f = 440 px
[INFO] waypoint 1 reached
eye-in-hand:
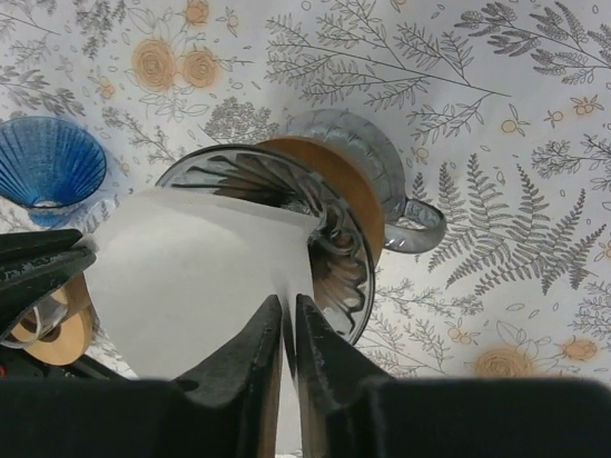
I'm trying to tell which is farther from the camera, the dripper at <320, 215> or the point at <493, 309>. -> point at <493, 309>
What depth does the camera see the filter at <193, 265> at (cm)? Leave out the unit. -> 15.9
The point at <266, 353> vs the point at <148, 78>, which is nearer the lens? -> point at <266, 353>
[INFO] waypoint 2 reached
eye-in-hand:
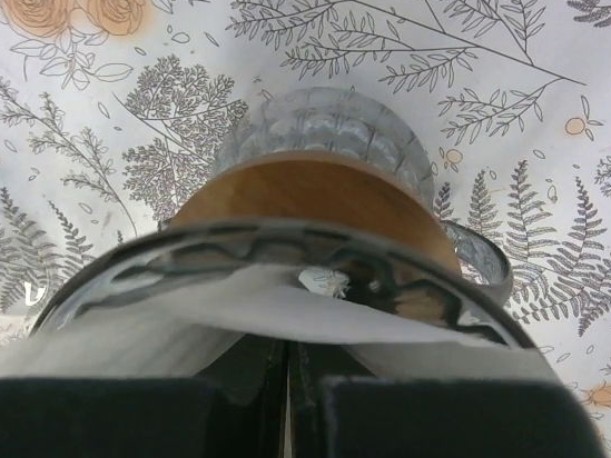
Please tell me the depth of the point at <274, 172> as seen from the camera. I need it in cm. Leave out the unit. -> 12.1
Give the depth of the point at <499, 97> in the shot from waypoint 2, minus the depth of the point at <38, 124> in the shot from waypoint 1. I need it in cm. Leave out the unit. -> -16.7
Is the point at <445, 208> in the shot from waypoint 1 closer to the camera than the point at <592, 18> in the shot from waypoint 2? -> Nope
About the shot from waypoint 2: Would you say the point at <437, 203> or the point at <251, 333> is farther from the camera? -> point at <437, 203>
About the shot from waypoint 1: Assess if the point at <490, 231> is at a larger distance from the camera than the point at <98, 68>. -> Nope
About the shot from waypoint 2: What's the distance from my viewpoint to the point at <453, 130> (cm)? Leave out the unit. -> 21.7
